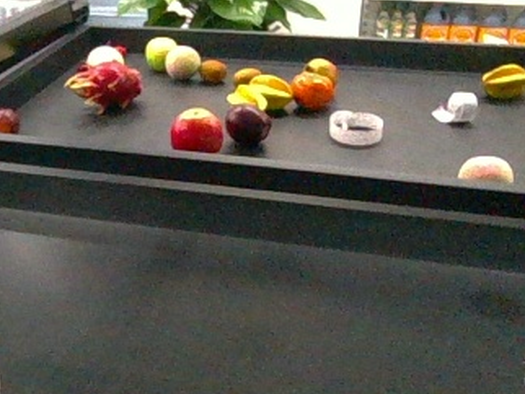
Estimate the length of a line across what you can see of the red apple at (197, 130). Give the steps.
Real size: about 9.0 cm
Opposite edges: (172, 130), (222, 130)
Size in pixels = 222 - 172 = 50 px
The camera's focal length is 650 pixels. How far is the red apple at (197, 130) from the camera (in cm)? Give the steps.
Depth = focal length * real size / size in pixels = 650 * 9.0 / 50 = 117.0 cm
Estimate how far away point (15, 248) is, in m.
0.92
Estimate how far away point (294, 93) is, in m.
1.35
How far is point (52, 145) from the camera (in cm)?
105.7
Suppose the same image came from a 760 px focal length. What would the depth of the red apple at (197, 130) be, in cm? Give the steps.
Depth = focal length * real size / size in pixels = 760 * 9.0 / 50 = 136.8 cm
